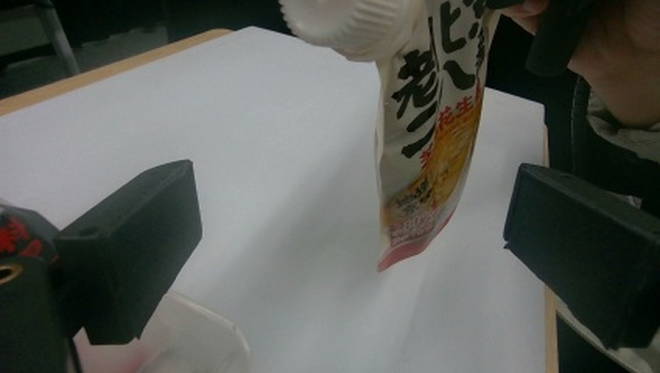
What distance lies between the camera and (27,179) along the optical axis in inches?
10.68

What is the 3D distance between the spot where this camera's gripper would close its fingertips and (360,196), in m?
0.187

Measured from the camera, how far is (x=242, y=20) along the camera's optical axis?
119.2cm

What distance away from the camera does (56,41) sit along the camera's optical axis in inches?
57.62

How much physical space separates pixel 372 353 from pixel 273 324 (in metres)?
0.061

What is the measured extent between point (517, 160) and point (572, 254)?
0.336m

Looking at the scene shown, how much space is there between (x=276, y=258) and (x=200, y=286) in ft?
0.172

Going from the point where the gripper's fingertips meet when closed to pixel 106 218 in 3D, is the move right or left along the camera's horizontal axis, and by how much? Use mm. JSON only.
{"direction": "left", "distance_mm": 53}

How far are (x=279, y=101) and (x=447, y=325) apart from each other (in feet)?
1.011

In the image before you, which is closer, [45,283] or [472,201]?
[45,283]

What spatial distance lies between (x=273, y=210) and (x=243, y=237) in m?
0.035

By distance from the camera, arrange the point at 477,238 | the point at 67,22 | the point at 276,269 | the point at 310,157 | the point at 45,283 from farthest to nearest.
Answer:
the point at 67,22 > the point at 310,157 > the point at 477,238 > the point at 276,269 > the point at 45,283

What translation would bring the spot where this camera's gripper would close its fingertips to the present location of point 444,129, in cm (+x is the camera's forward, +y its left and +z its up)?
(2.8, -3.8, 2.6)

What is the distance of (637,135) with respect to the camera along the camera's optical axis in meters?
0.263

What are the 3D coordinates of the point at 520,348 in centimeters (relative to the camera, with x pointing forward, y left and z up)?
(20.6, -11.7, -10.0)

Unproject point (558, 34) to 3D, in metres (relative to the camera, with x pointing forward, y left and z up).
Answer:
(0.202, -0.138, 0.092)

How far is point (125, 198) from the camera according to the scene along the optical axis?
0.072m

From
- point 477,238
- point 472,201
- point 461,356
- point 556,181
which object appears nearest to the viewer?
point 556,181

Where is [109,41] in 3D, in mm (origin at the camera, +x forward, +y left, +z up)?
(2095, 1377, 912)

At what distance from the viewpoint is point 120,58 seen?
192.0 cm

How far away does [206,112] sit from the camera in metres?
0.376

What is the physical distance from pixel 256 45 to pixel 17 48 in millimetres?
1496

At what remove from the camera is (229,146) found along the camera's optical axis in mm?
333

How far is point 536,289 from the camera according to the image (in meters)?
0.241

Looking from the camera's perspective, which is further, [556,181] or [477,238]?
[477,238]

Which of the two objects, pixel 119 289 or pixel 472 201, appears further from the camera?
pixel 472 201

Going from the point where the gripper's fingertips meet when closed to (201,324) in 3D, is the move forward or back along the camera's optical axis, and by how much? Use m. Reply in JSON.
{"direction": "forward", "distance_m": 0.045}
